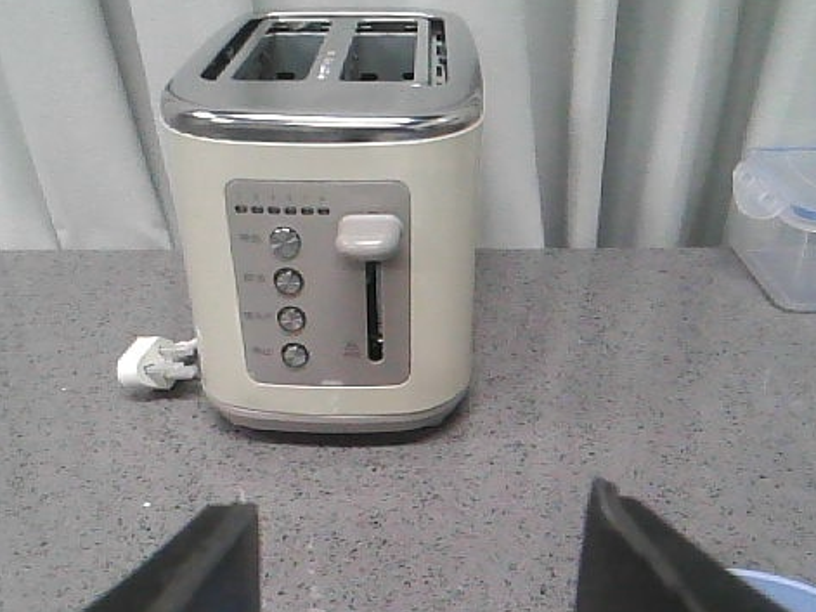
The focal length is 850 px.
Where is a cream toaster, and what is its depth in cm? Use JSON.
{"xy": [323, 127], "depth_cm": 36.4}
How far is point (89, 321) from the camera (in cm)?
57.7
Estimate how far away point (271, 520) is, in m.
0.416
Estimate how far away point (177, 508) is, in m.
0.423
